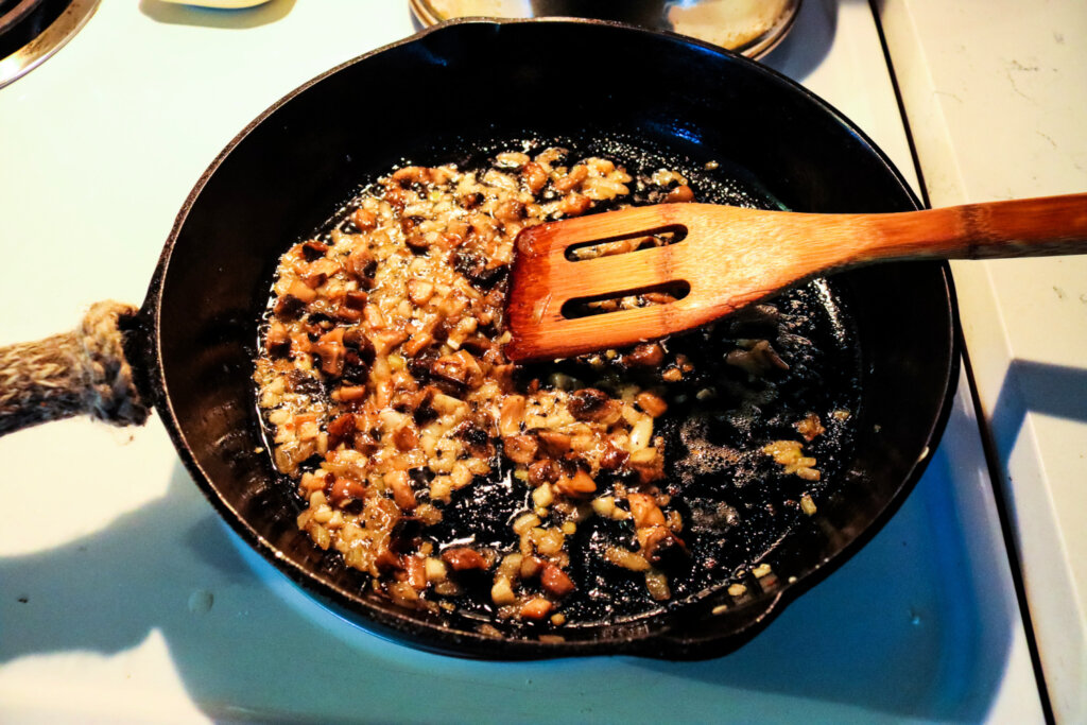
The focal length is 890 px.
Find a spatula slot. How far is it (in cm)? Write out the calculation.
Location: (625, 299)
Endpoints: (561, 311), (689, 288)
Size in pixels = √((689 − 561)² + (311 − 288)²) = 130 px
Actual size ≈ 4.2 cm
Distance = focal length × actual size ÷ size in pixels = 890 × 4.2 ÷ 130 = 28.8 cm
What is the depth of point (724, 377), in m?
0.281
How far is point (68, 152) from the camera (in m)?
0.339
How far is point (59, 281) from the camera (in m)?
0.311
